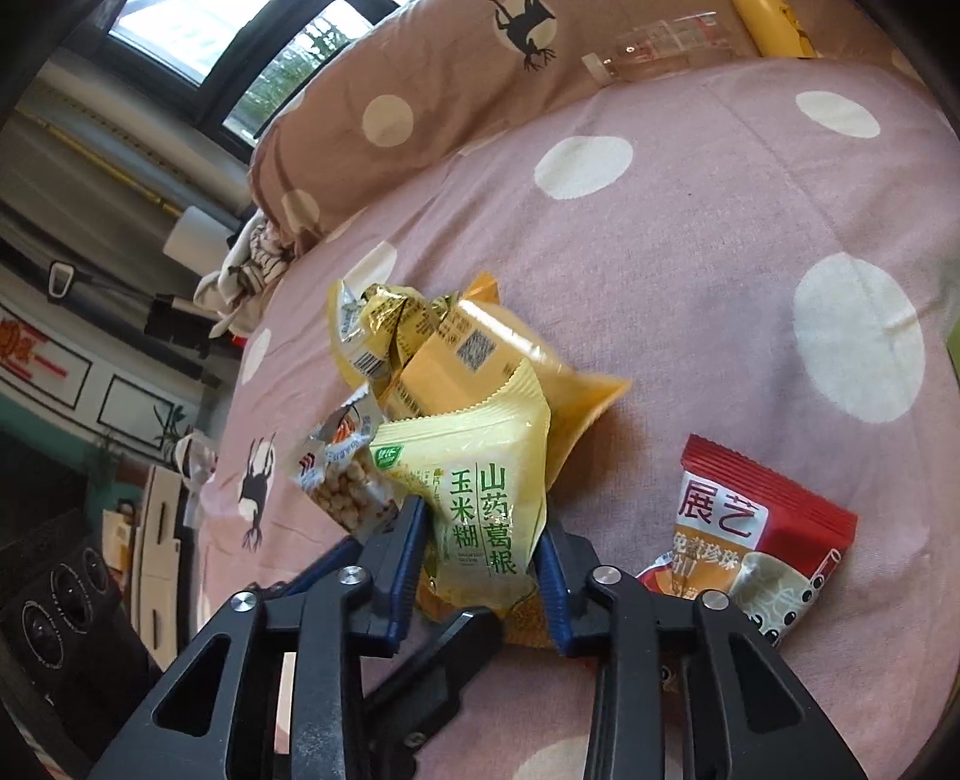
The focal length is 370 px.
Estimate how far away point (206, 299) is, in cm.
46.9
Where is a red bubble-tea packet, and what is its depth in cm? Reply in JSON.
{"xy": [755, 537], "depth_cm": 7.1}
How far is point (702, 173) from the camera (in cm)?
13.5
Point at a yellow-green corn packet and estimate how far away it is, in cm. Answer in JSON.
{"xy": [478, 461], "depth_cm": 9.9}
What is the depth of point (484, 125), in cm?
31.7
